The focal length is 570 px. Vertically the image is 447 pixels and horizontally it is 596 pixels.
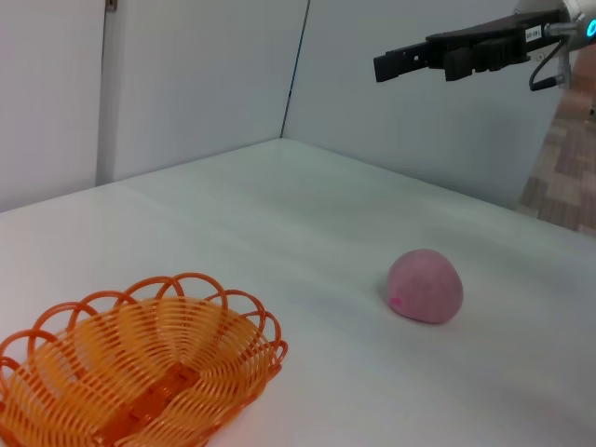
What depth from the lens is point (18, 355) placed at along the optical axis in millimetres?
359

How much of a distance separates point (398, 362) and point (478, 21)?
1.897ft

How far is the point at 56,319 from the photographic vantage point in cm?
39.7

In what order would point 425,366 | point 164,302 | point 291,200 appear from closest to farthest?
point 164,302 < point 425,366 < point 291,200

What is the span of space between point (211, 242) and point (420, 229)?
0.903 ft

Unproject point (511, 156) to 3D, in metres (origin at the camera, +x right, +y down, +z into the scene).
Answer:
(0.328, -0.103, 0.852)

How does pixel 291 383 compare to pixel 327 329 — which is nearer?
pixel 291 383

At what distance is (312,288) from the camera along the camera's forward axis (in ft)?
1.67

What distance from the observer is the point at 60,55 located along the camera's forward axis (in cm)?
52.2

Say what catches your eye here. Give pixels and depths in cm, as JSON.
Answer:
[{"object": "basket", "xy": [140, 373], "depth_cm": 32.2}]

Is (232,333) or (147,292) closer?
(232,333)

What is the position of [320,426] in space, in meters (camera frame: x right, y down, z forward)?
(0.018, 0.124, 0.353)

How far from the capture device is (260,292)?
1.591ft

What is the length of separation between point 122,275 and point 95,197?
16.0cm

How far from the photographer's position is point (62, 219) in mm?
537

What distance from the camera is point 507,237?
726mm

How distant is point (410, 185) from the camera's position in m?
0.86

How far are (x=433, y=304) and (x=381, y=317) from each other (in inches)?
1.77
